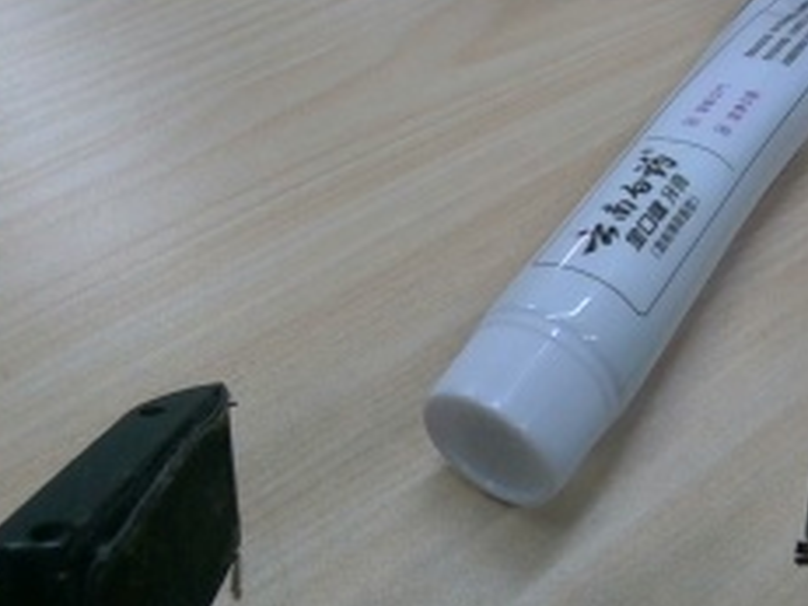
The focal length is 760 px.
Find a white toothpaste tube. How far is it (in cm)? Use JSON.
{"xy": [550, 369], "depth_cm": 12.2}
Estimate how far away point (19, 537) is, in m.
0.063
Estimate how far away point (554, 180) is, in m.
0.188
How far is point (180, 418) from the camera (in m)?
0.085
